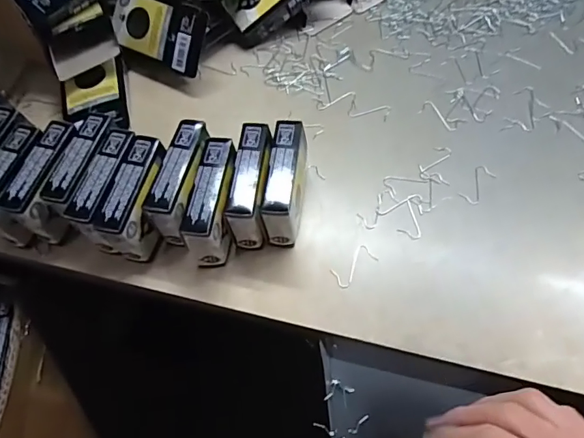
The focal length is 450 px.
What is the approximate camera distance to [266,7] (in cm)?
40.4

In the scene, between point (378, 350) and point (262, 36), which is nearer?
point (378, 350)

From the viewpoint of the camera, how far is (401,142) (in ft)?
1.220

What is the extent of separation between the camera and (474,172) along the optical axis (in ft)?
1.169

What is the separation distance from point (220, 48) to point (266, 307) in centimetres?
25.4

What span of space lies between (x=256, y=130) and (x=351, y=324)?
0.147 metres

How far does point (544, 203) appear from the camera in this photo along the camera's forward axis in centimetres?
34.4

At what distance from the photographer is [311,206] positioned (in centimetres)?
34.8

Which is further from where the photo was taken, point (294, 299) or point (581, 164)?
point (581, 164)

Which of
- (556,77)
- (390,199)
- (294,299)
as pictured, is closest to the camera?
(294,299)

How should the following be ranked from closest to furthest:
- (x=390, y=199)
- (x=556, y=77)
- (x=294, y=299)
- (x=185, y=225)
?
1. (x=185, y=225)
2. (x=294, y=299)
3. (x=390, y=199)
4. (x=556, y=77)

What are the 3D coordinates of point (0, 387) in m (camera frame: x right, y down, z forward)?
(-0.220, 0.128, 0.343)

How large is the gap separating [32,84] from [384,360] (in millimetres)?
380

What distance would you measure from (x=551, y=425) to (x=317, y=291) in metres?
0.153

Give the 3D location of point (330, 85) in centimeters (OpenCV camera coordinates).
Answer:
(3.4, -11.8, 40.1)

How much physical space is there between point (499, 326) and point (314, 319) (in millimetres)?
123

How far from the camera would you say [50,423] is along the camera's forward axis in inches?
15.44

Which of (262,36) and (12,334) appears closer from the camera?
(12,334)

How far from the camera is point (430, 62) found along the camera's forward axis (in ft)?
1.337

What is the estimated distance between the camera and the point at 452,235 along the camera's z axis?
1.092ft

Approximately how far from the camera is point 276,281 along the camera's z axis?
0.321 m

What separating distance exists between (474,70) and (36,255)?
1.290ft

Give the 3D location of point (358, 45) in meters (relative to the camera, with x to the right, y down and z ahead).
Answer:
(0.062, -0.160, 0.418)
